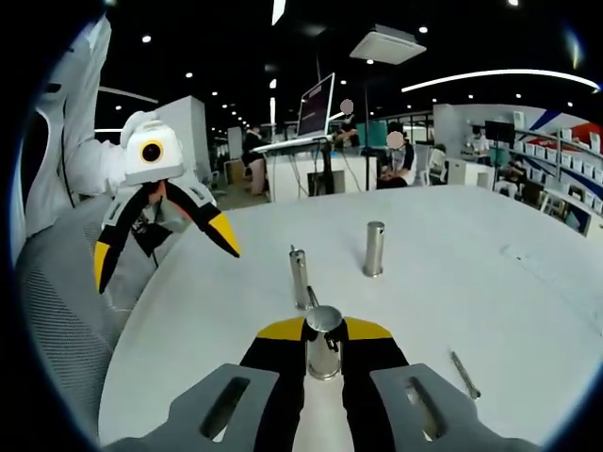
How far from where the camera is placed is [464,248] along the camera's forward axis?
0.26 m

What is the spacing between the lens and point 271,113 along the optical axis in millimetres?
4328

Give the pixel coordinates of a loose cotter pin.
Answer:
[464,373]

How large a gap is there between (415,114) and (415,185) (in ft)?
12.05

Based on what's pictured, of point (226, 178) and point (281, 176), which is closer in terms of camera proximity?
point (281, 176)

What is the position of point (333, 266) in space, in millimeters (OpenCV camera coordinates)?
(24, 48, 258)

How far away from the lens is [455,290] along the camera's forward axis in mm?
185

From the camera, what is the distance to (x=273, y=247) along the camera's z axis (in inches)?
12.49

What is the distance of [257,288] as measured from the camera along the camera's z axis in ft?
0.73

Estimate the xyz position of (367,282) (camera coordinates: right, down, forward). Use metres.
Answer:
(0.062, 0.061, 0.223)

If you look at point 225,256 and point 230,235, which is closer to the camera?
point 230,235

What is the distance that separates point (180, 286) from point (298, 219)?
271 mm

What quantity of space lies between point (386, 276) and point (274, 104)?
5.20 metres

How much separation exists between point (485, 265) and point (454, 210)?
0.864 feet

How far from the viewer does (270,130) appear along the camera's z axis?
14.526 ft

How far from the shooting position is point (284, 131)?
4.46m

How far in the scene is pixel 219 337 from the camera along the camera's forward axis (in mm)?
154

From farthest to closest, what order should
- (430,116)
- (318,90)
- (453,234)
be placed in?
(430,116)
(318,90)
(453,234)
